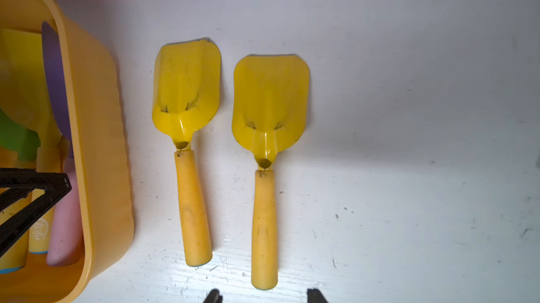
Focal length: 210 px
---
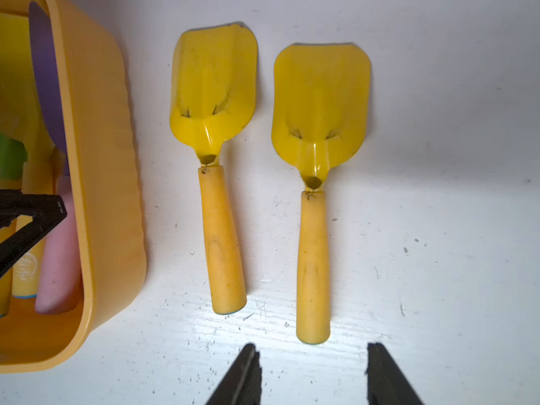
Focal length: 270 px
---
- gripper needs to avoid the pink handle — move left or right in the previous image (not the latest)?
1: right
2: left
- 1
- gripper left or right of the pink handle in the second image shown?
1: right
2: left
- 1
